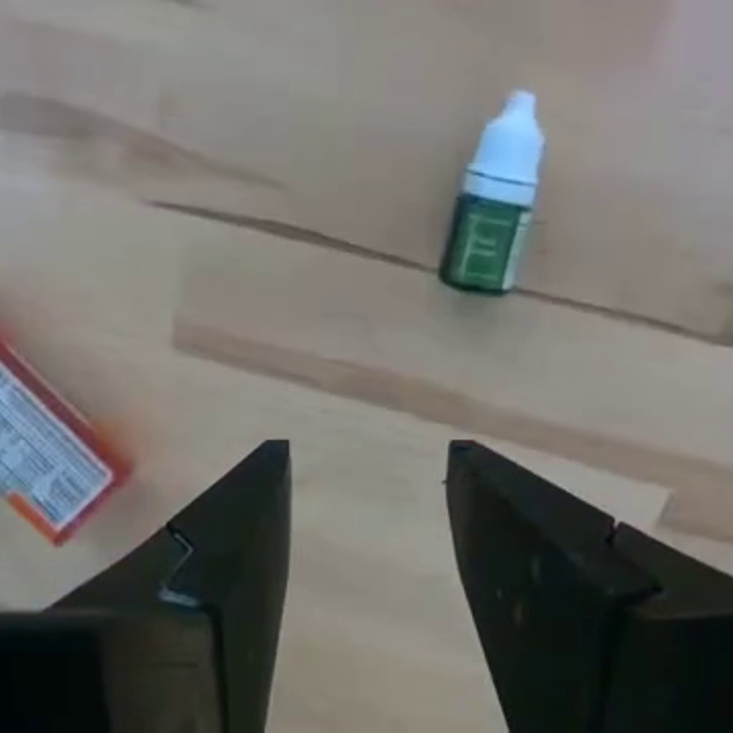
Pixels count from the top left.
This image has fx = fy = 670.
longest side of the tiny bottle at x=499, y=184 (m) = 0.05
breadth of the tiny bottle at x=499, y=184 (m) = 0.02
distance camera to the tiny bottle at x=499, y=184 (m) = 0.16
